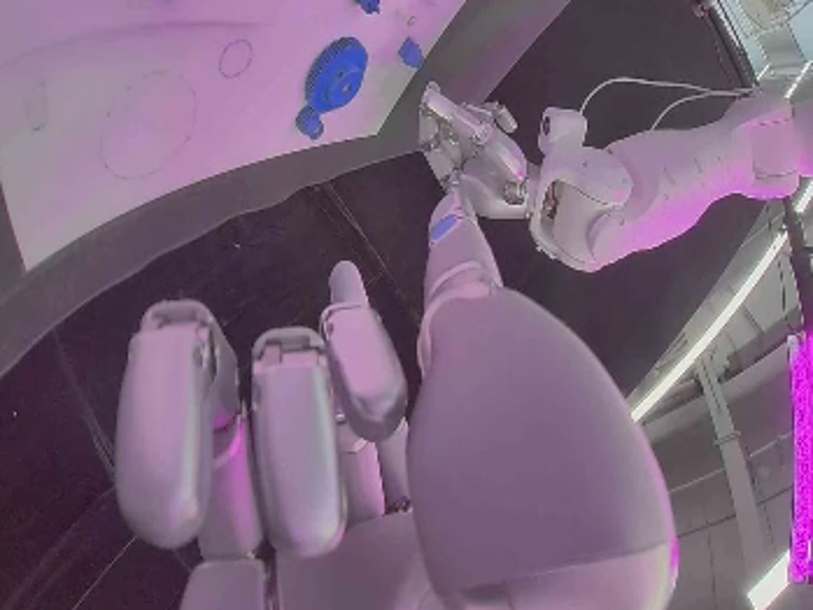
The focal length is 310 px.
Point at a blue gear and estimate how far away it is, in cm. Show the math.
Position in the image: (334, 77)
Edge pixels: (318, 111), (355, 38)
Apparent size = √((355 − 318)² + (111 − 38)²) = 82 px
Actual size ≈ 5.9 cm
Depth = focal length × actual size / apparent size = 310 × 5.9 / 82 = 22.3 cm
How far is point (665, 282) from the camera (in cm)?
105.1
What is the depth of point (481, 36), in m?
0.39
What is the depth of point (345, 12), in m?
0.19
